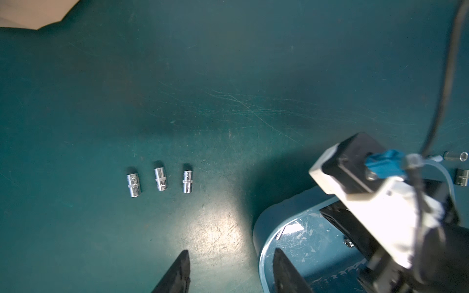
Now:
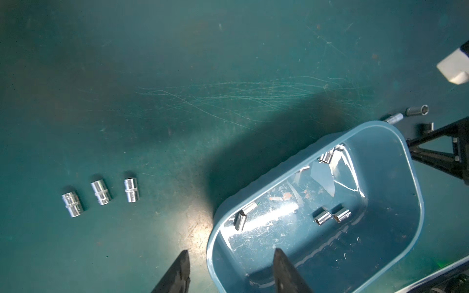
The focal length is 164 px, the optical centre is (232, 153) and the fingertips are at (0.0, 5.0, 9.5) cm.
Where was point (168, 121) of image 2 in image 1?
[231, 124]
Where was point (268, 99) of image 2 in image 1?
[322, 121]
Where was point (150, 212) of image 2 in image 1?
[198, 205]
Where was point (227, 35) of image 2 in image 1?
[296, 57]
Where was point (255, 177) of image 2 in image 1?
[298, 191]
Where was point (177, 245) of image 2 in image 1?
[215, 242]
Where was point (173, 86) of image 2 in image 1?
[241, 93]
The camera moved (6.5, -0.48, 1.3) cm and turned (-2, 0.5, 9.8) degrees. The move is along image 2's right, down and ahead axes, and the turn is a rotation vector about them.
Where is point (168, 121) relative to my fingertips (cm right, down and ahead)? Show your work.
Match in image 1: (231, 124)
Lens distortion: small
Corrected for the turn = (231, 124) rotated by (2, -0.5, -9.8) degrees = (224, 119)
Parallax in x = 224 − 168 = 56 px
Pixels from centre = 224 − 232 = -8 px
Depth = (focal length × move right − pixels from centre × move ahead) ÷ parallax = (164 × 6.5 − (-8) × 1.3) ÷ 56 = (1066 − (-10.4)) ÷ 56 = 1076.4 ÷ 56 = 19.2 cm
Right of the camera ≈ -7.5 cm
Down from the camera ≈ -3.5 cm
Offset = (right, down, depth) − fingertips = (-7.5, -3.5, 19.2) − (0.0, 5.0, 9.5) = (-7.5, -8.5, 9.7) cm
Between the fingers? no
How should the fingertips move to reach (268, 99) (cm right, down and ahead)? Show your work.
Match in image 1: (322, 121)
Lens distortion: small
Corrected for the turn = (322, 121) rotated by (2, -0.5, -9.8) degrees = (314, 100)
Parallax in x = 314 − 268 = 46 px
Pixels from centre = 314 − 232 = 82 px
Depth = (focal length × move right − pixels from centre × move ahead) ÷ parallax = (164 × 6.5 − 82 × 1.3) ÷ 46 = (1066 − 106.6) ÷ 46 = 959.4 ÷ 46 = 20.9 cm
Right of the camera ≈ 4.6 cm
Down from the camera ≈ -6.3 cm
Offset = (right, down, depth) − fingertips = (4.6, -6.3, 20.9) − (0.0, 5.0, 9.5) = (4.6, -11.3, 11.4) cm
Between the fingers? no
